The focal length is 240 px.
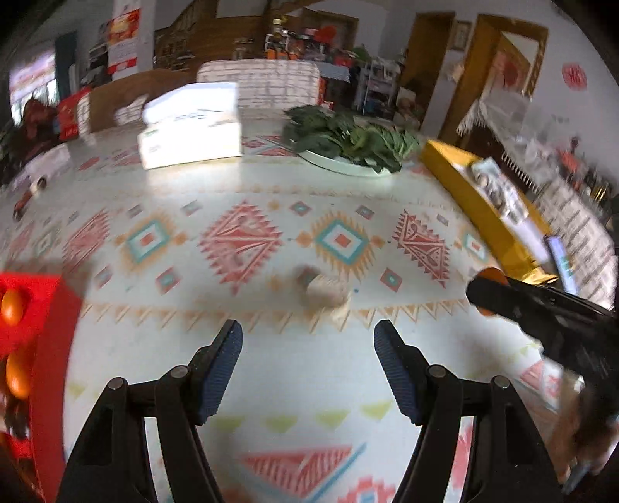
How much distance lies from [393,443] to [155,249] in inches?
9.36

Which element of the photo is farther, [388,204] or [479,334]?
[388,204]

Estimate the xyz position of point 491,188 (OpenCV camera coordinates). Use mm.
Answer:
(363, -145, 356)

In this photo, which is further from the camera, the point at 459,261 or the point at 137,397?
the point at 459,261

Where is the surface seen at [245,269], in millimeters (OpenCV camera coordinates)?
(-50, 7, 182)

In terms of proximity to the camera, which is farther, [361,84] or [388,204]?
[361,84]

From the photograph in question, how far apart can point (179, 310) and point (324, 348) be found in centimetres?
10.6

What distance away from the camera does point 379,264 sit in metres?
0.205

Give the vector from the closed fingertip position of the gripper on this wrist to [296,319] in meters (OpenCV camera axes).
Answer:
(-0.009, 0.006, 0.031)

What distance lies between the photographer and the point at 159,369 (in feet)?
0.396

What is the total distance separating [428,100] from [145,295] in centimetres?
341.9

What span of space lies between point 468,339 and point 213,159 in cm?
36.0

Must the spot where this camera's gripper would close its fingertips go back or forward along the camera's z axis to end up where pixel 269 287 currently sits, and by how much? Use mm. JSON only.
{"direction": "forward", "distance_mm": 45}

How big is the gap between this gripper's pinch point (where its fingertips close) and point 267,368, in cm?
4.2

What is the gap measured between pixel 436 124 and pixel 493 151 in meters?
1.494

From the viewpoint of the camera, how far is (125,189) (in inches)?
9.05

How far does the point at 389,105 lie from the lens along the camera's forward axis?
2.984 metres

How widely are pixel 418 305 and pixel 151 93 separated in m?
0.897

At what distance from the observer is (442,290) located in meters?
0.197

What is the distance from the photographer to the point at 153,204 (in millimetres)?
217

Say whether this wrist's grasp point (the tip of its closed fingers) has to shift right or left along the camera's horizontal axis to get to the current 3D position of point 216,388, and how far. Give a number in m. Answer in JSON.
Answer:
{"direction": "left", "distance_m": 0.034}

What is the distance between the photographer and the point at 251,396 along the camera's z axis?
12.3cm

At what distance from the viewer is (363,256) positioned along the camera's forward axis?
0.687ft

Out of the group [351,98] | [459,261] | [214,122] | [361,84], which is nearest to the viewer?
[459,261]

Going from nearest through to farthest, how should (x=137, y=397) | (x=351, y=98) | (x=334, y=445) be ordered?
(x=137, y=397)
(x=334, y=445)
(x=351, y=98)

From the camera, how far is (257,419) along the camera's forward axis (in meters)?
0.115

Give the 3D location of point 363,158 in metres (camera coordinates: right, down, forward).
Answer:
(0.069, -0.130, 0.278)
